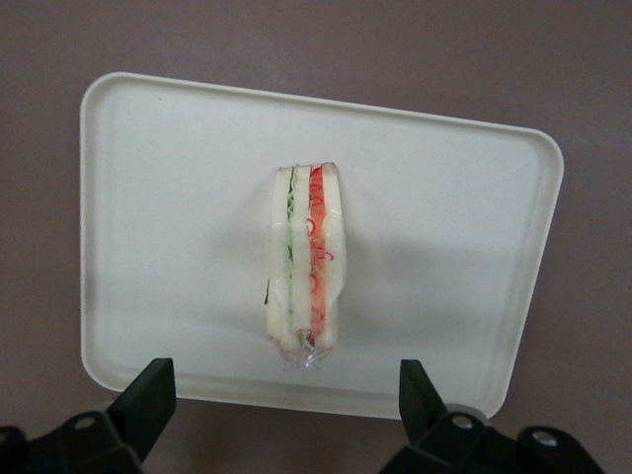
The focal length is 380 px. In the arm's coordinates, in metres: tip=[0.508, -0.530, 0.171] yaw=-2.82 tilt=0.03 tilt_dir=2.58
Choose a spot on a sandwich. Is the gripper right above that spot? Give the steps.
Sandwich: at (304, 268)
Going straight down, the gripper lands at: (296, 305)
Error right in the picture ≈ 0.005 m
Error up in the picture ≈ 0.022 m
Picture right, in the arm's axes = (cos(yaw), sin(yaw)) = (cos(-2.82), sin(-2.82)) = (-0.949, -0.316)
Picture up, in the arm's axes = (-sin(yaw), cos(yaw)) = (0.316, -0.949)
Move = error right × picture right + error up × picture up = 0.005 × (-0.949, -0.316) + 0.022 × (0.316, -0.949) = (0.002, -0.022) m
Goal = tip + move = (0.508, -0.530) + (0.002, -0.022) = (0.510, -0.552) m
Distance to move = √(0.002² + (-0.022)²) = 0.022 m
Lined up (within 0.02 m)? 0.022 ≥ 0.02, so no
